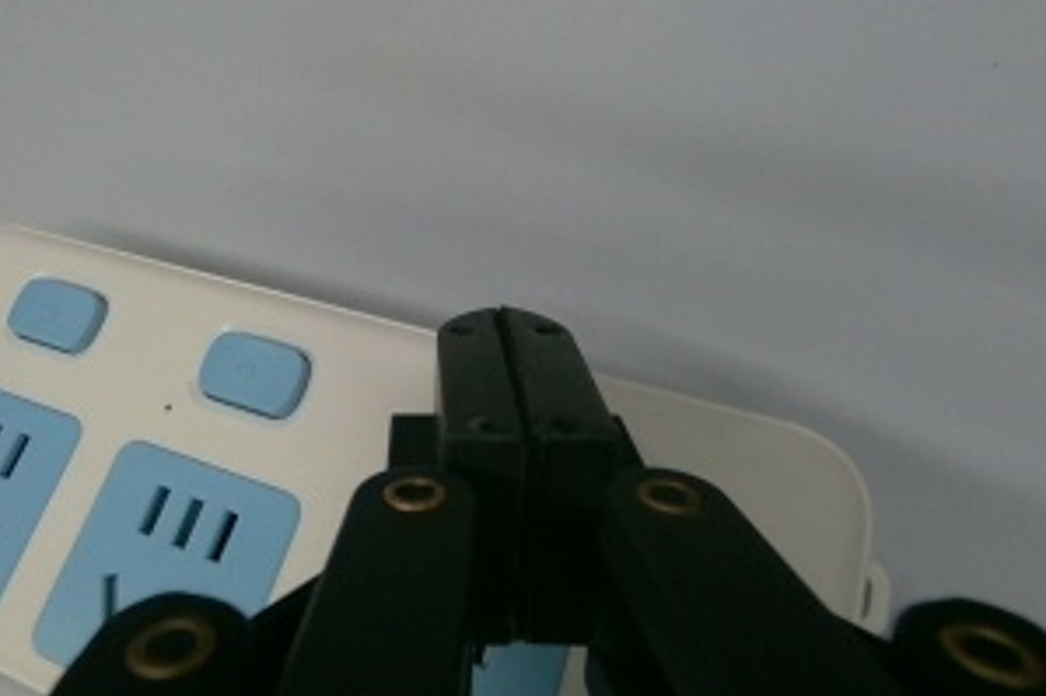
What width must the gripper clear to close on the small blue button at 57,316, in meters? No need to be exact. Answer in a sentence. Answer: The width across the small blue button at 57,316 works out to 0.01 metres.
Give me the direct distance from the small blue button at 57,316 to the power strip at 113,442. I need it in meters. No need to be exact. Answer in a sentence. Answer: Going straight from the small blue button at 57,316 to the power strip at 113,442 covers 0.03 metres.
camera to the power strip distance pls
I need it in meters. No need to be exact. Answer in a sentence. Answer: The distance between the lens and the power strip is 0.12 metres.
What's the z-distance of the small blue button at 57,316 from the camera, in meters? No need to be exact. Answer in a sentence. Answer: The estimated depth of the small blue button at 57,316 from the camera is 0.14 metres.
